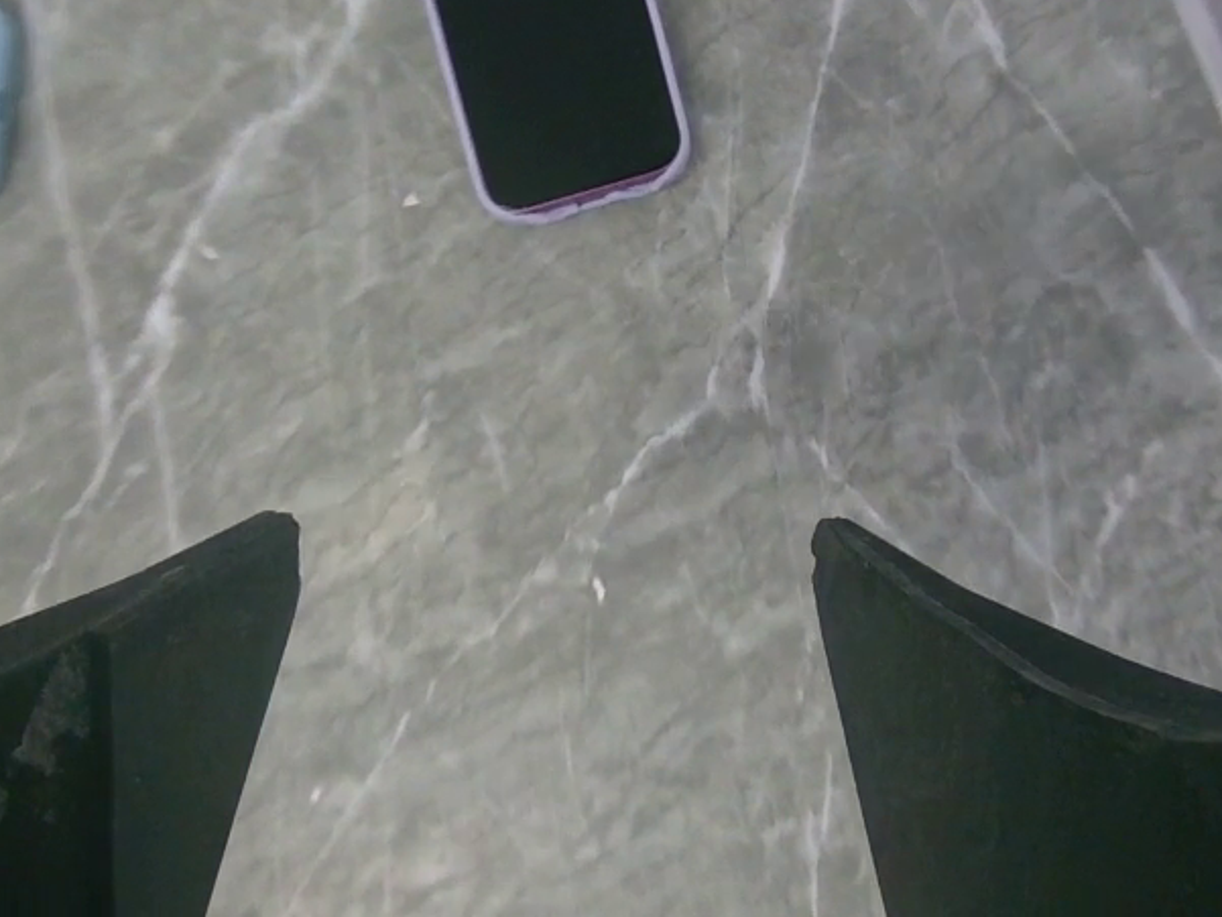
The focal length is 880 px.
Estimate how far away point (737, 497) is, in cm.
31.0
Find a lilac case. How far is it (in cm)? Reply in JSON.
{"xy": [637, 186], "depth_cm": 30.8}
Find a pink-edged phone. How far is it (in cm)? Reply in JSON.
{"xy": [541, 11], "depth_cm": 30.0}
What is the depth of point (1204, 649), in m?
0.302
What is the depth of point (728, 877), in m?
0.313
